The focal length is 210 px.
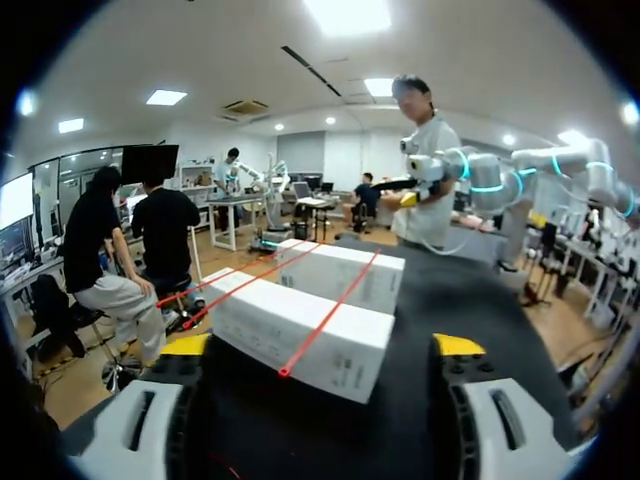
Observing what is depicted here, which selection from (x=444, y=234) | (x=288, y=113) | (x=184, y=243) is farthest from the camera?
(x=288, y=113)

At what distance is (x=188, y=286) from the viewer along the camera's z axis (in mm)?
1381

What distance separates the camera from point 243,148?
4.955m

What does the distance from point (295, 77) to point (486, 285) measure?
328.7 cm

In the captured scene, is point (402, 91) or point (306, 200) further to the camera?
point (306, 200)

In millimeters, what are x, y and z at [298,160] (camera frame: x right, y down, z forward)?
(-750, -2484, 5680)

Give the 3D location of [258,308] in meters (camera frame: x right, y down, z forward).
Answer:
(-0.080, 0.074, 0.242)

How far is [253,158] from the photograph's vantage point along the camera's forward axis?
5.298 meters

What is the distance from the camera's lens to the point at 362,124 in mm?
4433

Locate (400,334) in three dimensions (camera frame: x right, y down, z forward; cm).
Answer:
(14.1, 16.3, 35.6)

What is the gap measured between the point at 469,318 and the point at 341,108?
13.926 ft

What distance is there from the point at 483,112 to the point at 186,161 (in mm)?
5984

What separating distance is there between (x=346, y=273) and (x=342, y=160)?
5399 mm

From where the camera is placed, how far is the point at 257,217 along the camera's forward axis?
512.6 centimetres

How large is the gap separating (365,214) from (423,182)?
3.672m

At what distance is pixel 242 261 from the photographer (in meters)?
2.688

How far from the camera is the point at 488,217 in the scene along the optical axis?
18.76 inches

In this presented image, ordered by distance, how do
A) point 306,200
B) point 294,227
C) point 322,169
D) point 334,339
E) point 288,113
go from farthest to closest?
point 322,169 > point 288,113 > point 294,227 > point 306,200 > point 334,339

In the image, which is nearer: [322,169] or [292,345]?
[292,345]

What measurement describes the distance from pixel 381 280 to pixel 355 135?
17.701ft

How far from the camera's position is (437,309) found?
42.7 cm

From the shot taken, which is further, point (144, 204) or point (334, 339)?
point (144, 204)

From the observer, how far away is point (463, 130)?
3426mm
